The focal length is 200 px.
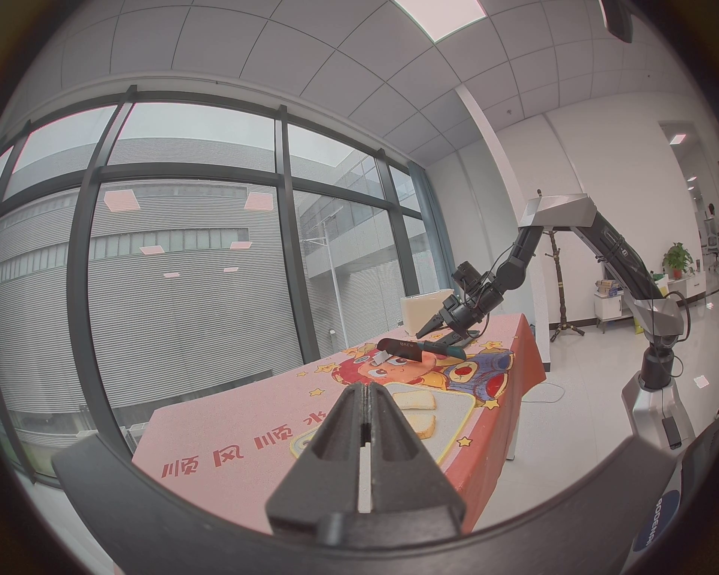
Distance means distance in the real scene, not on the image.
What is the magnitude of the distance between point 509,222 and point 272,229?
284.2 cm

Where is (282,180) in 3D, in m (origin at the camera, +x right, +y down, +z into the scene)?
(-0.629, -0.837, 1.412)

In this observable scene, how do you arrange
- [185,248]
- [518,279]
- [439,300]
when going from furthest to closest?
[185,248] > [439,300] > [518,279]

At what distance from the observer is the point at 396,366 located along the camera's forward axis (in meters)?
0.504

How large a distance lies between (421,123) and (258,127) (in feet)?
6.384

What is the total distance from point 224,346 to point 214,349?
7.0 centimetres

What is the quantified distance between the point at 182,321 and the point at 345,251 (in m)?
1.416

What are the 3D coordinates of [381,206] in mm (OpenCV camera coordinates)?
(264, -939, 2267)

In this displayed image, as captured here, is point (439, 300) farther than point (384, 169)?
No

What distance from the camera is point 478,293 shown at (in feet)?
1.334

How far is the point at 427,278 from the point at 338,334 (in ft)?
5.484

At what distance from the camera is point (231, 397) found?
1.376 feet

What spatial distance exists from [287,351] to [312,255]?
785 mm

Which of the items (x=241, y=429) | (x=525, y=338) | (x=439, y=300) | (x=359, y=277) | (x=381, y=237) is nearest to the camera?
(x=241, y=429)

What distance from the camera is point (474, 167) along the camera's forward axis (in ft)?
7.940

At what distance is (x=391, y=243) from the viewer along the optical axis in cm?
229.9

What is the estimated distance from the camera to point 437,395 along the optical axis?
0.312 metres

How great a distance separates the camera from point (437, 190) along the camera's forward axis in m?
2.923

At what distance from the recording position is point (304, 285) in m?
1.366

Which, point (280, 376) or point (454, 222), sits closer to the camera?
point (280, 376)

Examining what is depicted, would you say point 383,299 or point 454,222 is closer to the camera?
point 383,299

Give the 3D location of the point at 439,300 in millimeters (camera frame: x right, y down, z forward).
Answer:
(337, 75, 781)

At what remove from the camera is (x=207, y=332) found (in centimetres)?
101.5
